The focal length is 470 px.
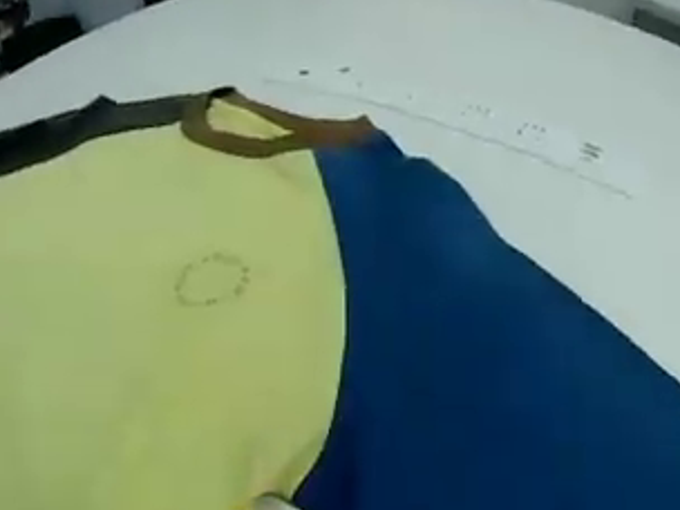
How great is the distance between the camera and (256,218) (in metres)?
0.228

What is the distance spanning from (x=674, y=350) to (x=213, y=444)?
196 millimetres

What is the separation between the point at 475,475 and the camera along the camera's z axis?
0.132m

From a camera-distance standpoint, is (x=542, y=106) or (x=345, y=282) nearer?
(x=345, y=282)

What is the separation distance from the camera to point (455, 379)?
159mm

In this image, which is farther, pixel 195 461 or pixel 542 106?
pixel 542 106

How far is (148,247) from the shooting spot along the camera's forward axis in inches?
8.61

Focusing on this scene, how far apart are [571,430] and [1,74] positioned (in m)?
4.504

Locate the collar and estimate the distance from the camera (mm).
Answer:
(276, 126), 291 mm

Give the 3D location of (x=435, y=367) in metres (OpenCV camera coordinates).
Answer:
(0.034, 0.040, 0.163)

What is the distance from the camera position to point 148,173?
266 millimetres

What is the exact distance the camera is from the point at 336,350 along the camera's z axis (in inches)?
6.68

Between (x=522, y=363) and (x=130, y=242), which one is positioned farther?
(x=130, y=242)

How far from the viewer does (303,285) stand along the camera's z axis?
0.193 metres

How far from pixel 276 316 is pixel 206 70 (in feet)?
1.022

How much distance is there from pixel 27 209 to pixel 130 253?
0.109m

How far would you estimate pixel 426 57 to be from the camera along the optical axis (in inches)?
16.17

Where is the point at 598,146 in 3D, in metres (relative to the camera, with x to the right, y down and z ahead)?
(0.181, -0.084, 0.296)
